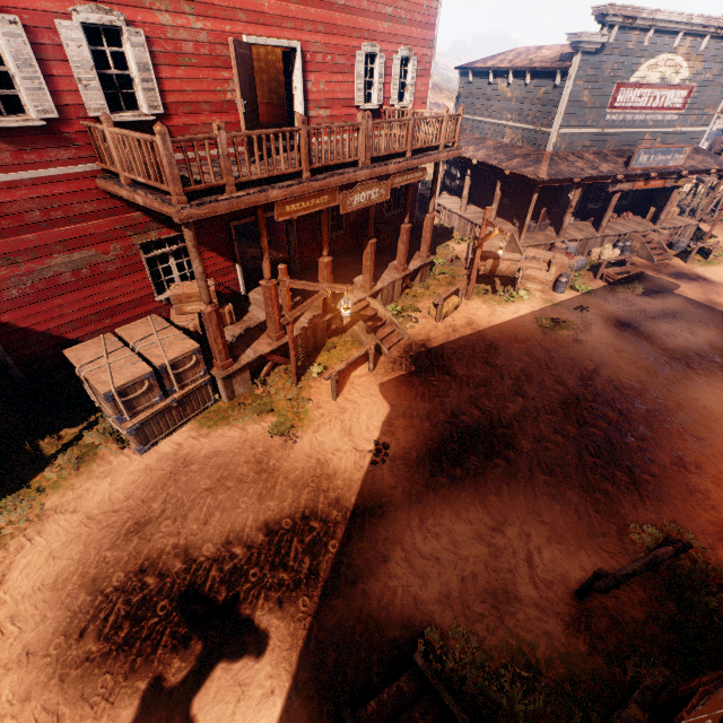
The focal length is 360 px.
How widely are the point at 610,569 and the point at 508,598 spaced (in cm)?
199

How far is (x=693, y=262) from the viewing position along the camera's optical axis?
1752 cm

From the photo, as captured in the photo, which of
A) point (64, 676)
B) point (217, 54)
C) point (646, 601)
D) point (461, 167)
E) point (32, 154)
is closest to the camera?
point (64, 676)

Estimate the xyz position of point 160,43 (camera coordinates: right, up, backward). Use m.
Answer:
(-4.13, 6.56, -7.45)

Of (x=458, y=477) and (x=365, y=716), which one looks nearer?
(x=365, y=716)

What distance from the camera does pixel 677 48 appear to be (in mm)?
15125

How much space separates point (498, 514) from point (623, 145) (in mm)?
19123

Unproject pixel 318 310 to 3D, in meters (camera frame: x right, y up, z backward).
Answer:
(-1.33, 1.58, -11.08)

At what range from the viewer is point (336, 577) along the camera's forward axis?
6.11 meters

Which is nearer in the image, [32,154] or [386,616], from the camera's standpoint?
[386,616]

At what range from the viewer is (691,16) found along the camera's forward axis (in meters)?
14.2

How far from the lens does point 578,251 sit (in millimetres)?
17469

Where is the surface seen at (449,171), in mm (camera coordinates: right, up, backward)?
(5487, 11930, -22656)

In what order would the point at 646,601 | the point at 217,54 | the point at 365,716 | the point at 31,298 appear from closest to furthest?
the point at 365,716
the point at 646,601
the point at 31,298
the point at 217,54

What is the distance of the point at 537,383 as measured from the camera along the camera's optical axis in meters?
10.2

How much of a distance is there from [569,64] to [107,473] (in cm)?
2040

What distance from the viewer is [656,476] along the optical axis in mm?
7887

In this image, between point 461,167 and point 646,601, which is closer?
point 646,601

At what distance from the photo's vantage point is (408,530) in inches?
266

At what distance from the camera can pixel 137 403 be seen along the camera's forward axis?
7.52 meters

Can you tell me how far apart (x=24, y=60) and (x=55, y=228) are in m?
2.75

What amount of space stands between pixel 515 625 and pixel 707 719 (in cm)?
462

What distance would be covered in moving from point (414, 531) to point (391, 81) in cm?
1446
